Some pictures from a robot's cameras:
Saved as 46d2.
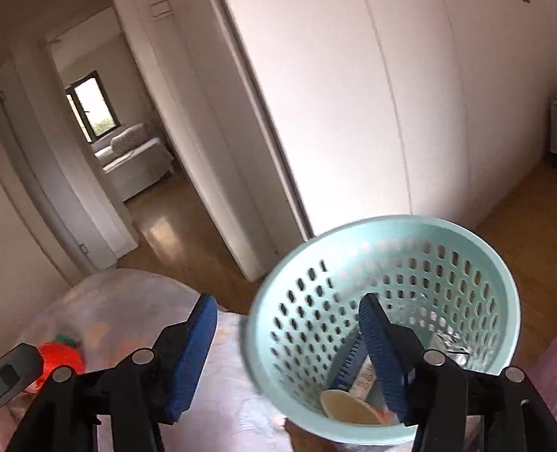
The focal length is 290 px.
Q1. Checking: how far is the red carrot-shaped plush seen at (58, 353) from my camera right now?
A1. Around 25.1 cm.

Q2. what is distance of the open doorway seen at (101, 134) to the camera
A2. Around 437.1 cm.

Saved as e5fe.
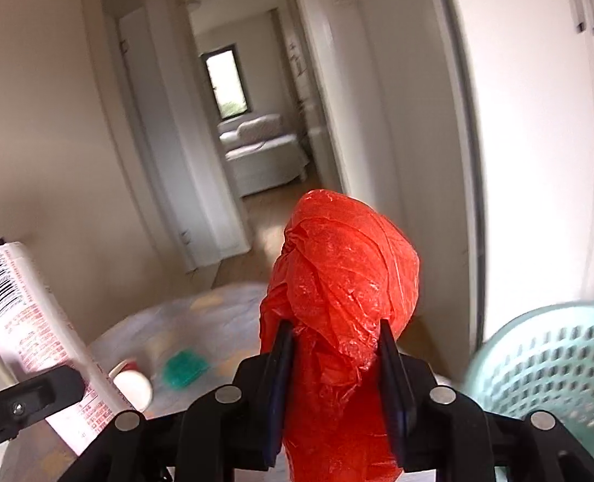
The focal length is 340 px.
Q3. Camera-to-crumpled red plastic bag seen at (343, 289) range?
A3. Around 9.8 cm.

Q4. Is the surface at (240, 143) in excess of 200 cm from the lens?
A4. Yes.

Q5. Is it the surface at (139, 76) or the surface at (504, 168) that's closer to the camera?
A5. The surface at (504, 168).

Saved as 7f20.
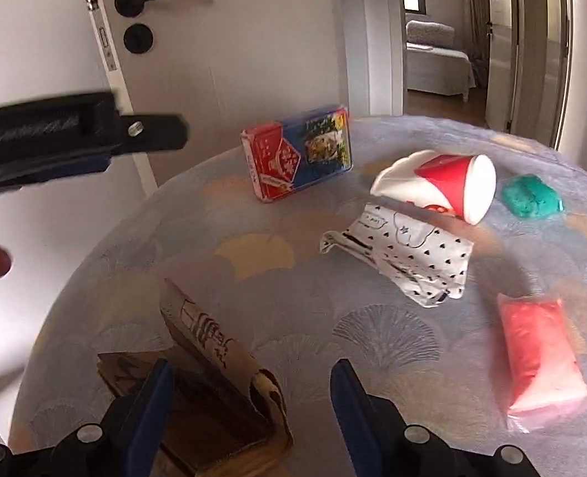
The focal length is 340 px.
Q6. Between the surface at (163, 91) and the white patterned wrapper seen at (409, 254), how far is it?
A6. Around 47.2 cm.

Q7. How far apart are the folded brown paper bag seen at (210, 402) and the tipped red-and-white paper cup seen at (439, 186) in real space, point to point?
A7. Around 19.4 cm.

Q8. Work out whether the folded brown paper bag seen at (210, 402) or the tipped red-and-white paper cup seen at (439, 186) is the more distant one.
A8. The tipped red-and-white paper cup.

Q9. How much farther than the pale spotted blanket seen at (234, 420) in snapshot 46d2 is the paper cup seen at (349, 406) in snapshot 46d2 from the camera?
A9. Around 10.0 cm.

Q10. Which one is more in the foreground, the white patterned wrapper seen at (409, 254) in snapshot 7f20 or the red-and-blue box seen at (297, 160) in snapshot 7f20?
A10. The white patterned wrapper.

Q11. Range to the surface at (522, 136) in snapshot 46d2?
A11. Around 106.7 cm.

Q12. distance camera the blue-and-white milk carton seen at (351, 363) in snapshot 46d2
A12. Around 38.9 cm.

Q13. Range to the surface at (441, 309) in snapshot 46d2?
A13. Around 34.9 cm.

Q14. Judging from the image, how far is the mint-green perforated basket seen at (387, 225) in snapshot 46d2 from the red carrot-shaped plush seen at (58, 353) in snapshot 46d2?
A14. Around 43.5 cm.

